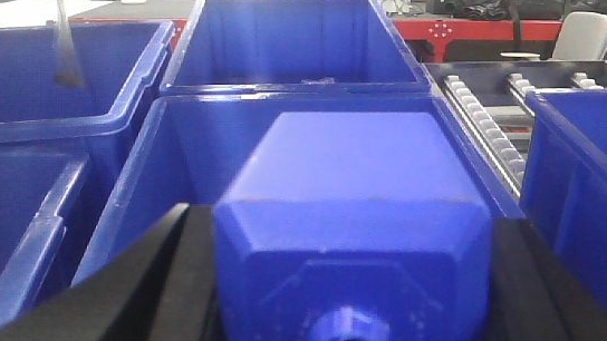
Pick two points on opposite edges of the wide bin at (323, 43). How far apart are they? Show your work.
Real span ≈ 33.7 cm
Edge pixels: (177, 45), (404, 43)
Span in the image = √((404 − 177)² + (45 − 43)²) = 227 px
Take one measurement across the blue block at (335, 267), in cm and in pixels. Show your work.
Real span ≈ 4.1 cm
Edge pixels: (218, 267), (488, 267)
Span in the image = 488 − 218 = 270 px
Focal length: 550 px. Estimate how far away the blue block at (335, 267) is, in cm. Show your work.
Distance from the camera = focal length × real span / span in the image = 550 × 4.1 / 270 = 8.4 cm
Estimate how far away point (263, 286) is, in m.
0.078
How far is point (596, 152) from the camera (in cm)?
56.2
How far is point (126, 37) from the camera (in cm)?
83.7
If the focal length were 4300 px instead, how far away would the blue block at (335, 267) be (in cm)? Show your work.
Distance from the camera = focal length × real span / span in the image = 4300 × 4.1 / 270 = 65.3 cm
